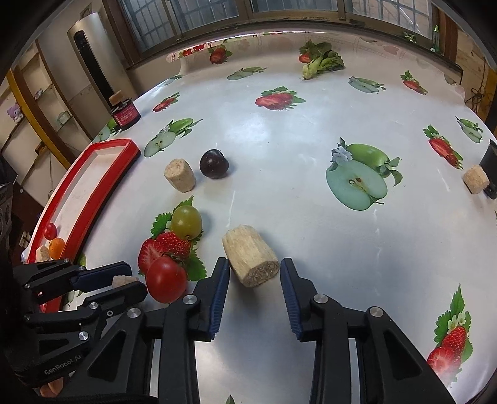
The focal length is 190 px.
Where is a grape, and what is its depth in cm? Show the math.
Location: (187, 219)
Opposite edges: (185, 239), (188, 205)
Apparent size = sqrt((188 - 185)^2 + (239 - 205)^2) = 34 px
Actual size: about 2.7 cm
Depth = focal length * actual size / apparent size = 190 * 2.7 / 34 = 15.1 cm
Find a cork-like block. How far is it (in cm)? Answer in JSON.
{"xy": [178, 173], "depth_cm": 16.2}
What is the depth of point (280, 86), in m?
0.279
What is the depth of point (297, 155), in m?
0.181
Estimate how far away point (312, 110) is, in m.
0.222
